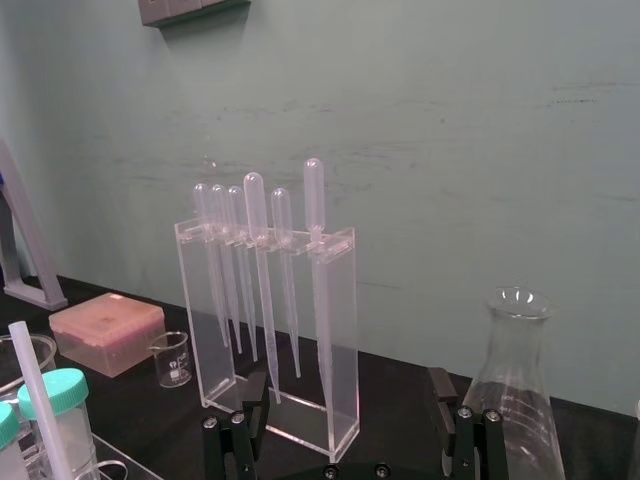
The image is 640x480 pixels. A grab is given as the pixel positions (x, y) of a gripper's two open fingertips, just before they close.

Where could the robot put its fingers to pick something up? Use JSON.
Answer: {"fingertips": [[144, 371], [201, 354]]}

